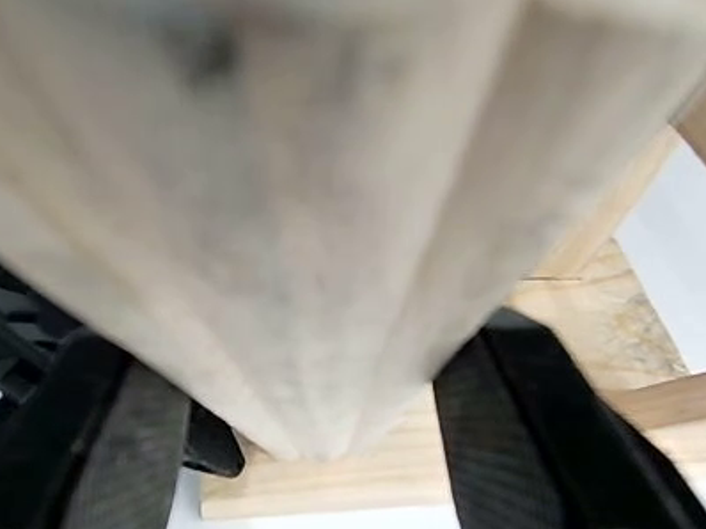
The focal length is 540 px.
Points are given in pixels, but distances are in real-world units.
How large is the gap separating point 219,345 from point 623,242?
0.982 ft

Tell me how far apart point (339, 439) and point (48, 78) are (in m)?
0.076

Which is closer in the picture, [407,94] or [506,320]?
[407,94]

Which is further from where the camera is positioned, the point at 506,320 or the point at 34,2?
the point at 506,320

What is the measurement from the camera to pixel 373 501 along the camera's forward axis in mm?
210

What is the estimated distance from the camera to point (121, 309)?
0.200 feet

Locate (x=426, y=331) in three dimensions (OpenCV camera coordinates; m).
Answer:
(0.010, 0.009, 0.072)

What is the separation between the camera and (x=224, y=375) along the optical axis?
0.073 m

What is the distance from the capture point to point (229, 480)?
20.1cm

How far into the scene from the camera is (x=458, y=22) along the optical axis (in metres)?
0.057

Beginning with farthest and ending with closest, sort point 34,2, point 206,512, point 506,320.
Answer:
point 206,512
point 506,320
point 34,2

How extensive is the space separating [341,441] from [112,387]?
0.052m

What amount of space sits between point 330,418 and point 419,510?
0.149 m

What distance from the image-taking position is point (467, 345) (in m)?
0.079

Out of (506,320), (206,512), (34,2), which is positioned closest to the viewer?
(34,2)

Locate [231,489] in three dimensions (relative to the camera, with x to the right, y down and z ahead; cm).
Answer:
(-4.7, 8.7, 20.0)

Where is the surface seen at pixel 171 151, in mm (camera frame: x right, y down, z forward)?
(-18, -11, 52)

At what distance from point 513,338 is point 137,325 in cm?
4.9

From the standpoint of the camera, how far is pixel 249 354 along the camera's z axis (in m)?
0.067

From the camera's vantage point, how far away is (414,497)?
0.213 meters

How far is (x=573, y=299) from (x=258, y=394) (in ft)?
0.799

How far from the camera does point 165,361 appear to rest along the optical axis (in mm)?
70

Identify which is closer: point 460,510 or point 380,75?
point 380,75
